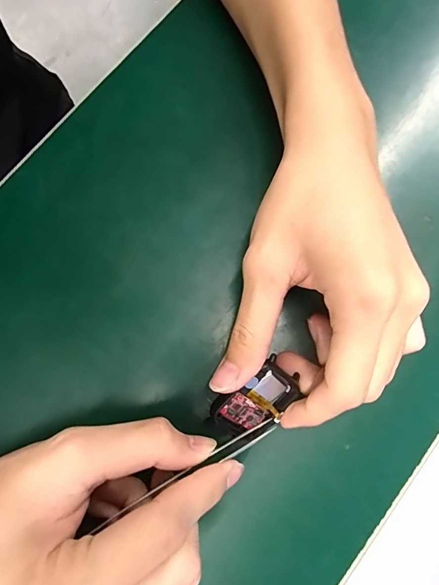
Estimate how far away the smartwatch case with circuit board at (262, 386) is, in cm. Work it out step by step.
Endpoints: (222, 431), (297, 374)
Physical size: about 5.0 cm
Apparent size = sqrt((297 - 222)^2 + (431 - 374)^2) = 94 px
Focal length: about 390 px
Distance = focal length * physical size / apparent size = 390 * 5.0 / 94 = 20.7 cm
